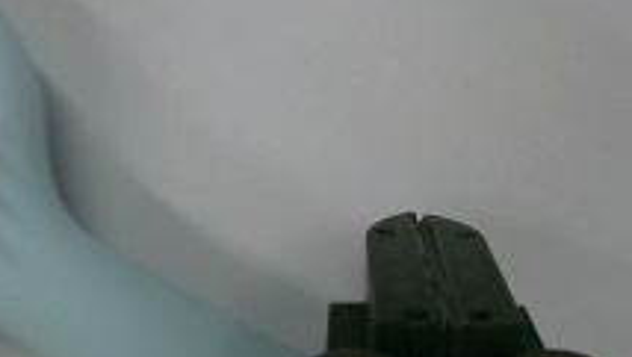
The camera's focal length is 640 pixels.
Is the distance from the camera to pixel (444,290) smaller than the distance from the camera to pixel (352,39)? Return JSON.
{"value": true}
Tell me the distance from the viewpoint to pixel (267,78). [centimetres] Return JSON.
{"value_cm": 13.2}
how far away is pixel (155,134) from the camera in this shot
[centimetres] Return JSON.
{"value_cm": 13.0}
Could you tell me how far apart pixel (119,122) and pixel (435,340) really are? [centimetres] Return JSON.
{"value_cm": 8.3}
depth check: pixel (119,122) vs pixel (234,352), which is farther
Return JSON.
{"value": "pixel (119,122)"}
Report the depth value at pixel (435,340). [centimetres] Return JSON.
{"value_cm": 7.6}
